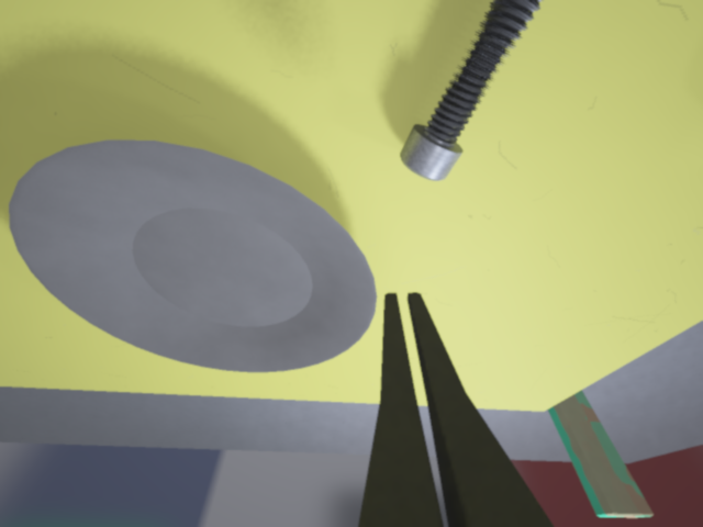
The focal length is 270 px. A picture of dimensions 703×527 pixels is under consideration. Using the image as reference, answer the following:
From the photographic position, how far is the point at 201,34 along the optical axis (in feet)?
0.35

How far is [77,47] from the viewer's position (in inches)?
4.35

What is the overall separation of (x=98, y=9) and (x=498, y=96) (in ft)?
0.53

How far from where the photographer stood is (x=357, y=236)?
17.7cm

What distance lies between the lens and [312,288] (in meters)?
0.21

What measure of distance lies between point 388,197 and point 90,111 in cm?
14.8

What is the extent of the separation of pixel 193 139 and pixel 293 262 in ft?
0.29

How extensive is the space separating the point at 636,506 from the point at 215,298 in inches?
54.94

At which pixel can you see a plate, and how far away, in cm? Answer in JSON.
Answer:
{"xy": [192, 256], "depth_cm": 18.5}

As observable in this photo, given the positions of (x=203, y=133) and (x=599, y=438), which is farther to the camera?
(x=599, y=438)

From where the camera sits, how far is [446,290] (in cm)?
21.3

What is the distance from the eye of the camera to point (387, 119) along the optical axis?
0.420 ft

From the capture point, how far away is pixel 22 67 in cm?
11.5

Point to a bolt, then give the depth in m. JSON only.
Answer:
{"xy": [460, 100], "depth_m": 0.108}

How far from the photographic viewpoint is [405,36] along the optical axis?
0.11m

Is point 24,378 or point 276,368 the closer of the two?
point 276,368

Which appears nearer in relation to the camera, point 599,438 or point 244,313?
point 244,313

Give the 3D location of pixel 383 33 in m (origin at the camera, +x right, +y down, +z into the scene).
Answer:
(0.013, -0.089, 0.107)

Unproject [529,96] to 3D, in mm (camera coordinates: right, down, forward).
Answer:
(78, -74, 121)
